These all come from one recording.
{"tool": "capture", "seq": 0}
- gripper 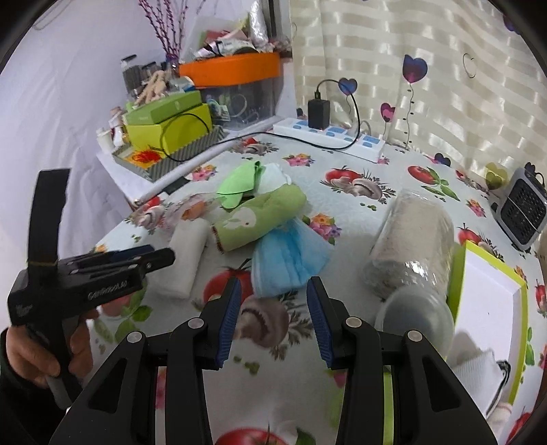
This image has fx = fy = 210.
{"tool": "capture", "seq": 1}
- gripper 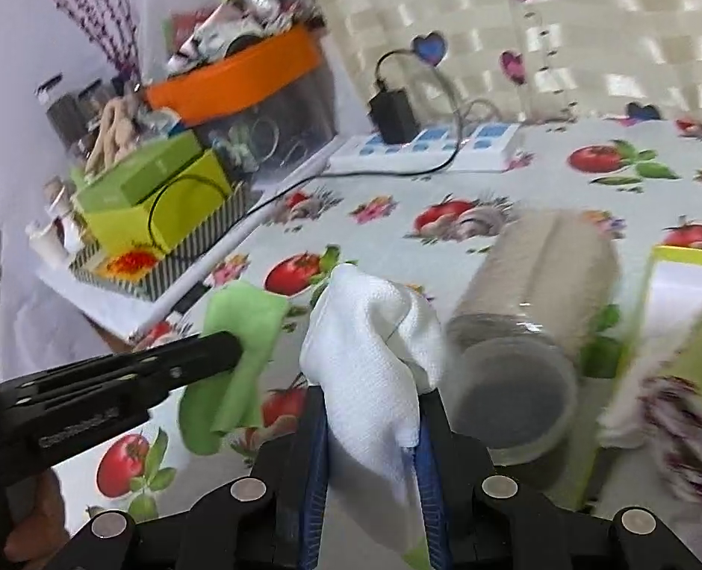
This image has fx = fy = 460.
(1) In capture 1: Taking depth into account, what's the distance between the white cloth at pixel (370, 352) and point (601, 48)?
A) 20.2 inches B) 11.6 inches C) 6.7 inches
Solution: A
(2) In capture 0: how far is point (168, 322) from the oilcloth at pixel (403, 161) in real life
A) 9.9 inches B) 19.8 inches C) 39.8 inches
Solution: B
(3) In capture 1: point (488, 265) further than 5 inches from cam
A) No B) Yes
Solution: B
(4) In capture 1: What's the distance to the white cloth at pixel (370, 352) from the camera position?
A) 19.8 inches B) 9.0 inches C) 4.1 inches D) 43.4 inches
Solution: C
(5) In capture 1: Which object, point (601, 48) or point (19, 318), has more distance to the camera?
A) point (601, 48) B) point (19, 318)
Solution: B
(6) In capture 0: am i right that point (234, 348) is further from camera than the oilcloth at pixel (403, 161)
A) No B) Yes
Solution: A
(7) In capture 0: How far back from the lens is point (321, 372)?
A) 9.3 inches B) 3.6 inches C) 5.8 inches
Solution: C
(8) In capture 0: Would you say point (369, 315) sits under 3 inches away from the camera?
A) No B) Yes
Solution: A
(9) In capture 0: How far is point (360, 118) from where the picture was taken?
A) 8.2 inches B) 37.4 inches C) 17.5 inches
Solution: C
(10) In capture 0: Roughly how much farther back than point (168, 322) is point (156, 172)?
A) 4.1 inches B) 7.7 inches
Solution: B
